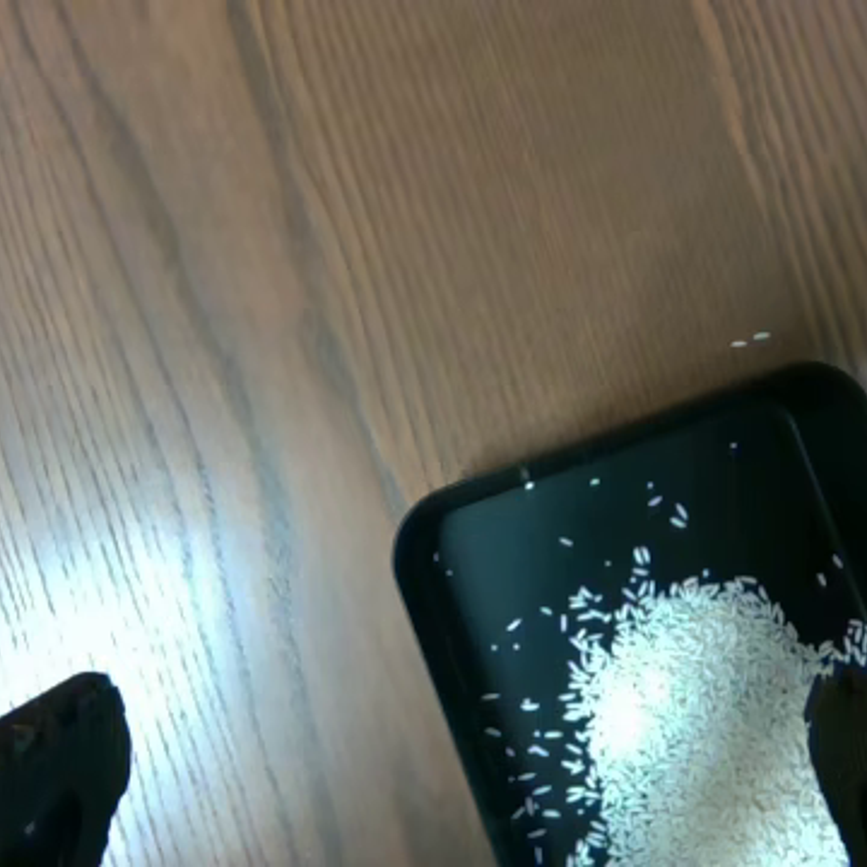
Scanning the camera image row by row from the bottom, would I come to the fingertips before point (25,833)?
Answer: No.
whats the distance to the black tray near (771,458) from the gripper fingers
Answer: That's about 263 millimeters.
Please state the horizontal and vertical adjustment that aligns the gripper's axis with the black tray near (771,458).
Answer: Shift 128 millimeters to the right and 78 millimeters down.
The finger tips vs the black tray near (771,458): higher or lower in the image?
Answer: In the image, the finger tips appear lower than the black tray near (771,458).
